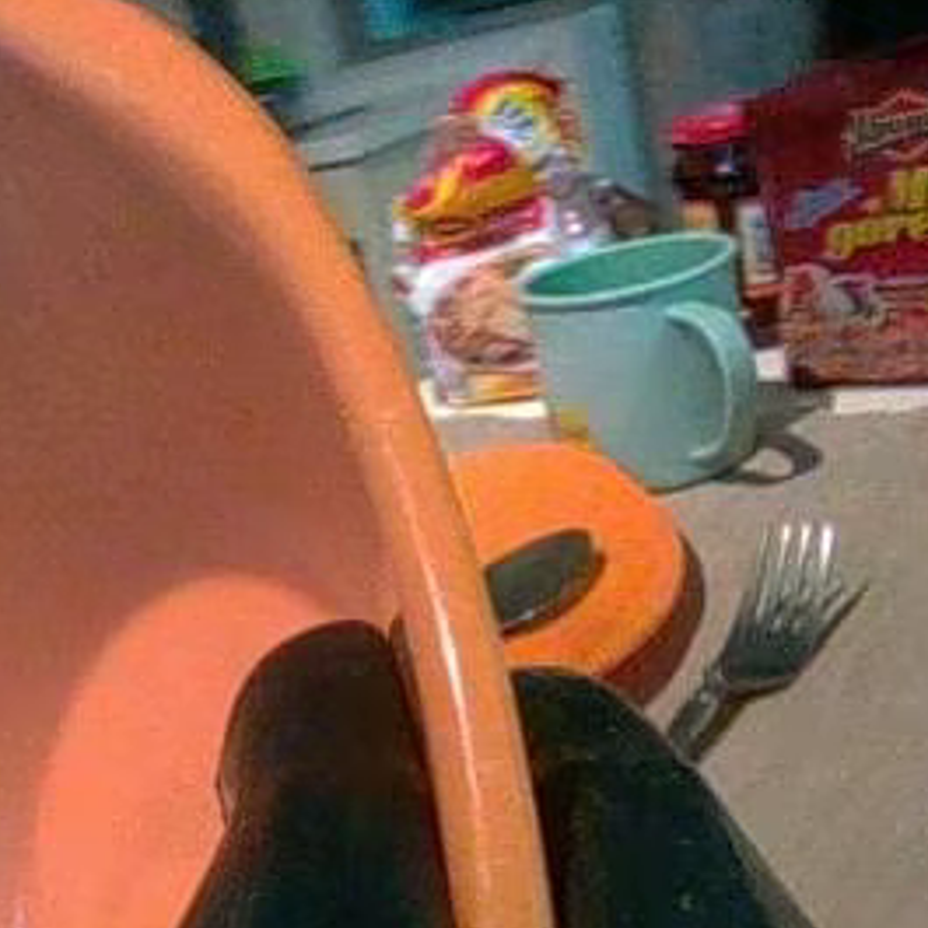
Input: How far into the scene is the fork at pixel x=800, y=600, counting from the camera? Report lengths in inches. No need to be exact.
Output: 17 in.
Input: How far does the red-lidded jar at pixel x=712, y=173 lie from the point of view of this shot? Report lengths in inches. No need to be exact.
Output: 25 in.
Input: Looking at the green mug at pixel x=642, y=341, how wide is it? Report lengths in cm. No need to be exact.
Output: 8 cm.
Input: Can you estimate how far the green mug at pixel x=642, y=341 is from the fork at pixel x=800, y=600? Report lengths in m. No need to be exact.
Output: 0.12 m.
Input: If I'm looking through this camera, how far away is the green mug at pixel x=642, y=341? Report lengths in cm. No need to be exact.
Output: 51 cm.
